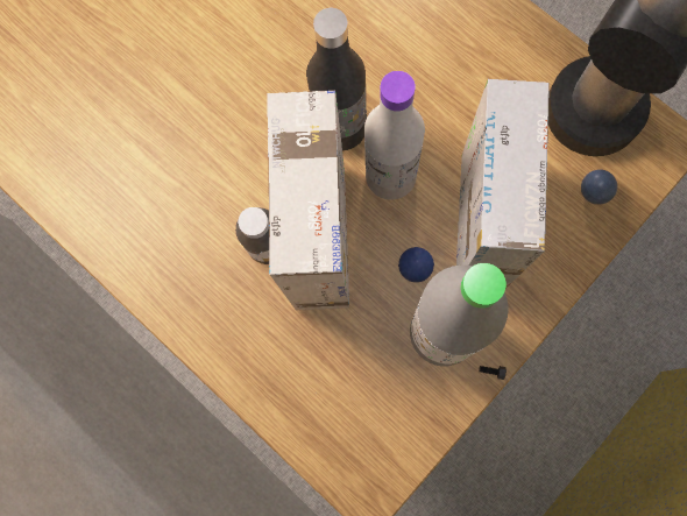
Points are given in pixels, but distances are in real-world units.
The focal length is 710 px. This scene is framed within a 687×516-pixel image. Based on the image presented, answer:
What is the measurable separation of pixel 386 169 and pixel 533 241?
0.186 meters

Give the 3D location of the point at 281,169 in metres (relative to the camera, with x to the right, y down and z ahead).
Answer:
(-0.054, -0.078, 0.625)

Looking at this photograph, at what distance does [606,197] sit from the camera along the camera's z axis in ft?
2.590

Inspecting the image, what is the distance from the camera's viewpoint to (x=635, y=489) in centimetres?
122.7

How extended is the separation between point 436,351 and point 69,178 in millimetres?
490

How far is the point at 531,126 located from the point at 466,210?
136 mm

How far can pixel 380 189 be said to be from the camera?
804mm

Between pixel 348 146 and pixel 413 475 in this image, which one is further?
pixel 348 146

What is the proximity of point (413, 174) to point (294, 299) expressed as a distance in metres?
0.191

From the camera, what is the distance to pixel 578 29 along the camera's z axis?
5.943ft

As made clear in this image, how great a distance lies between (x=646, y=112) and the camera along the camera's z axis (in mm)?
806

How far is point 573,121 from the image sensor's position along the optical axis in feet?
2.647

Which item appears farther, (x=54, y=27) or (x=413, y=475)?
(x=54, y=27)

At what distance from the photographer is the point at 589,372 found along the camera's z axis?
1.625m

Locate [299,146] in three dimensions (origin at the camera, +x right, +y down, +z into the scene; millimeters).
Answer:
(-38, -99, 629)

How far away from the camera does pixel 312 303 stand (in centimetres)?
76.4
